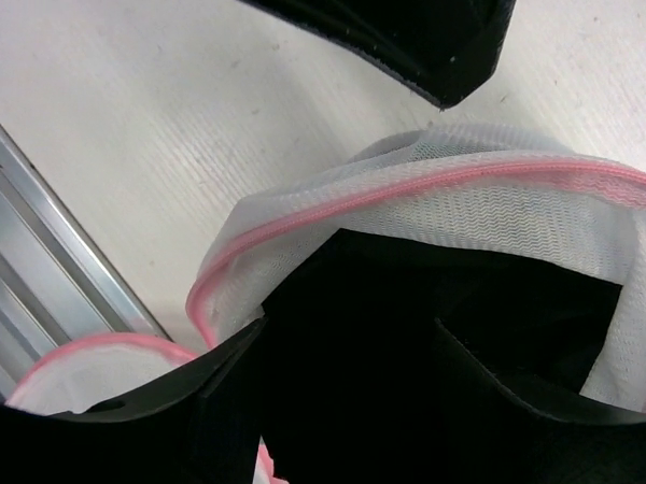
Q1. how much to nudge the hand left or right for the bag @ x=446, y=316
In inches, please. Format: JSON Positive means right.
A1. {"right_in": 1.2}

